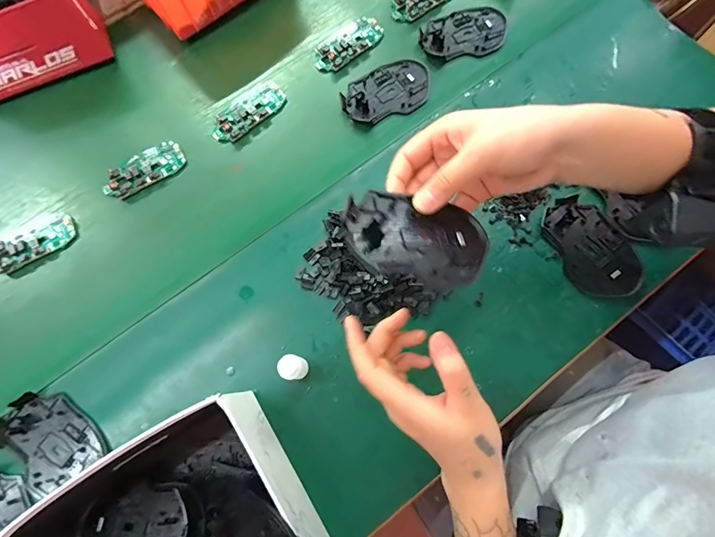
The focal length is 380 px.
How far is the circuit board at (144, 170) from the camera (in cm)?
46.0
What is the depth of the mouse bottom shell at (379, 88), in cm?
47.4
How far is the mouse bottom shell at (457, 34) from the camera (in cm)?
49.7
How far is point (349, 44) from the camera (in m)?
0.49
